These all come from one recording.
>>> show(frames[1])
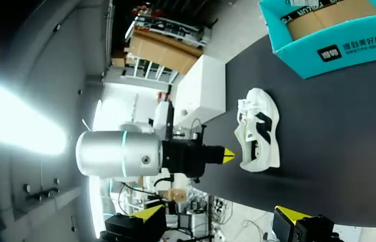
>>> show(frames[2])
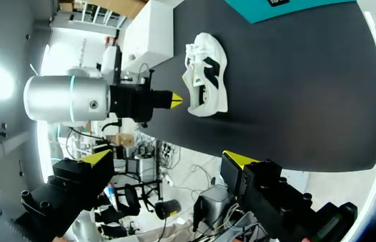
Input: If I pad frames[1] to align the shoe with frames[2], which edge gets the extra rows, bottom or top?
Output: bottom
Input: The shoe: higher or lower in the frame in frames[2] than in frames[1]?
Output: higher
